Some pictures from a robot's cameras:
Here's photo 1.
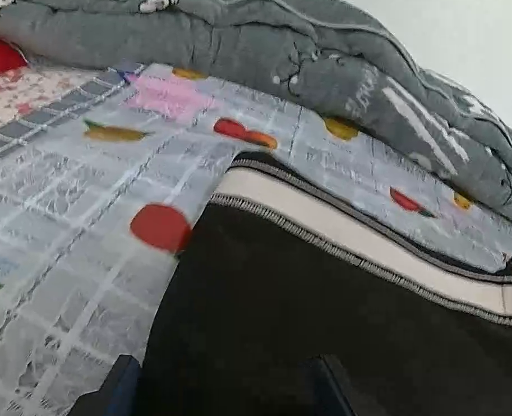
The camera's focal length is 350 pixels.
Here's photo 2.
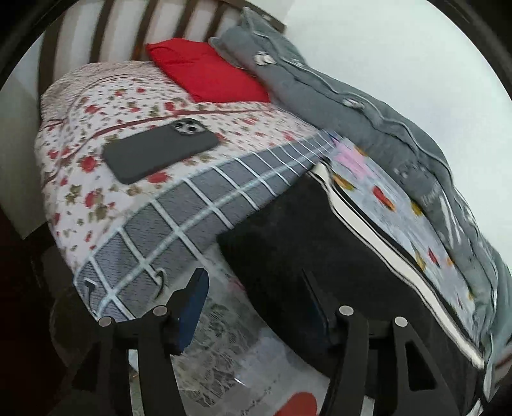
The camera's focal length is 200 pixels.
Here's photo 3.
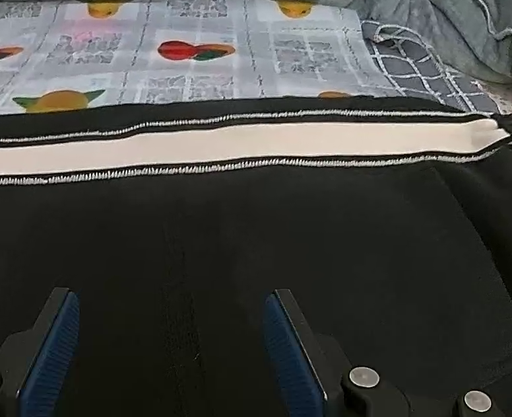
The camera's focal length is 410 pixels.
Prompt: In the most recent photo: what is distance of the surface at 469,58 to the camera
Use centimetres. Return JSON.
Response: {"answer_cm": 45.5}

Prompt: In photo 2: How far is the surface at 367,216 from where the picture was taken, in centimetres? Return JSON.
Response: {"answer_cm": 26.2}

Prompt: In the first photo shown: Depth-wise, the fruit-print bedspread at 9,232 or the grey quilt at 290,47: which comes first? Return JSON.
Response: {"answer": "fruit-print bedspread"}

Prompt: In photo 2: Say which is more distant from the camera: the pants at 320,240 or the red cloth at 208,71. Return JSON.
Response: {"answer": "red cloth"}

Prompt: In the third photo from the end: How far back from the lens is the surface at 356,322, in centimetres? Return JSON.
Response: {"answer_cm": 18.7}

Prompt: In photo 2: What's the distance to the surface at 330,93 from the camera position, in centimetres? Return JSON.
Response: {"answer_cm": 45.6}

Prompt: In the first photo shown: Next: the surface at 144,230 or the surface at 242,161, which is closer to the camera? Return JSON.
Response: {"answer": "surface at 144,230"}

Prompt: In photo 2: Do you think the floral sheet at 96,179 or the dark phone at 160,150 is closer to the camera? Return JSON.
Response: {"answer": "floral sheet"}

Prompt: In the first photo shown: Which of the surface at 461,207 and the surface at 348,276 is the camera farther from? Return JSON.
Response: {"answer": "surface at 461,207"}

